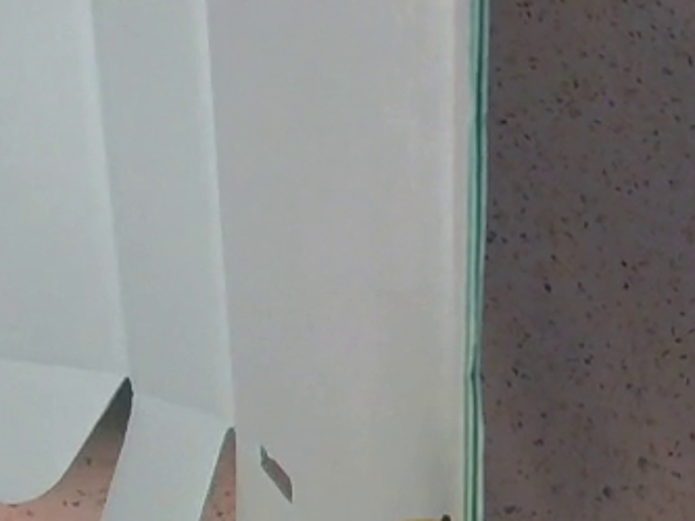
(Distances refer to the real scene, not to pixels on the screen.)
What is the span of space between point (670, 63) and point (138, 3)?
211 millimetres

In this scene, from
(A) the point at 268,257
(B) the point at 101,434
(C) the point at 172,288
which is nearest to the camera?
(A) the point at 268,257

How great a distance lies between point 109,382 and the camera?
0.230m

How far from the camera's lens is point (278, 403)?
181mm

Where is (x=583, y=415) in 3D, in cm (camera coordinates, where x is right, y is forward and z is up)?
(8.6, 29.1, -5.7)

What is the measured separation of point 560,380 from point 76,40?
0.631ft

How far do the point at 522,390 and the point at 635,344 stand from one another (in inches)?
1.87

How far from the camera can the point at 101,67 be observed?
0.699 feet

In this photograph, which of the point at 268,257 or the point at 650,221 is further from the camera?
the point at 650,221

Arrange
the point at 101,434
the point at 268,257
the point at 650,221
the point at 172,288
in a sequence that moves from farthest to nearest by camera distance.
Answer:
the point at 650,221 → the point at 101,434 → the point at 172,288 → the point at 268,257

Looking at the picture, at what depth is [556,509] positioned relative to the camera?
28.6cm

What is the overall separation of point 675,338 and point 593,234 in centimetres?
5.1

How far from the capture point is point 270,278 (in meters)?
0.181

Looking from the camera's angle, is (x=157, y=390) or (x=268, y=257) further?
(x=157, y=390)

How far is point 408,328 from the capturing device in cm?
11.1

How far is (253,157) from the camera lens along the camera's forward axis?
0.601 feet

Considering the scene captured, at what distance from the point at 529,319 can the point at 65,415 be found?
15.7 centimetres

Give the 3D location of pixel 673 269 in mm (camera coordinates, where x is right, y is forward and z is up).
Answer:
(125, 302, -4)

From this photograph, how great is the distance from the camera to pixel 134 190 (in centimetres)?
21.6

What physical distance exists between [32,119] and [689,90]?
0.238 m

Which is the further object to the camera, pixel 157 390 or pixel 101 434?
pixel 101 434

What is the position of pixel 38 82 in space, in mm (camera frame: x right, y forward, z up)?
(-77, 217, 45)

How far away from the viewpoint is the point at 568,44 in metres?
0.312
